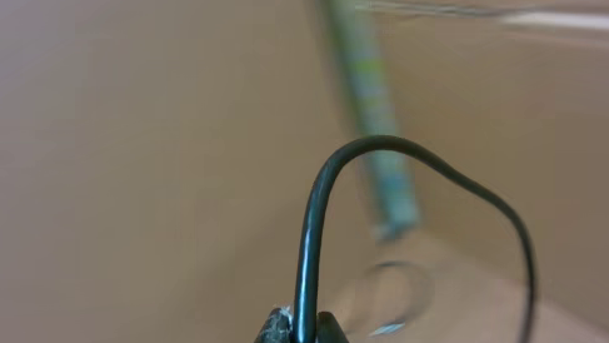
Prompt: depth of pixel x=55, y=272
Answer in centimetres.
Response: roughly 43.6 centimetres

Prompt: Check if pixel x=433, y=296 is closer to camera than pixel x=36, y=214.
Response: nope

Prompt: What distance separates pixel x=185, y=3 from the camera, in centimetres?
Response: roughly 42.8 centimetres

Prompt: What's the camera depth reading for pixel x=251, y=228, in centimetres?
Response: roughly 56.6 centimetres

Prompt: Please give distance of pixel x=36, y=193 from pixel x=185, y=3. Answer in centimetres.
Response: roughly 24.4 centimetres

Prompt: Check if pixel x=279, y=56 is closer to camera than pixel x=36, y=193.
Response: nope

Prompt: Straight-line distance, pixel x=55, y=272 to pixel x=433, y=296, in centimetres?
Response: roughly 54.5 centimetres

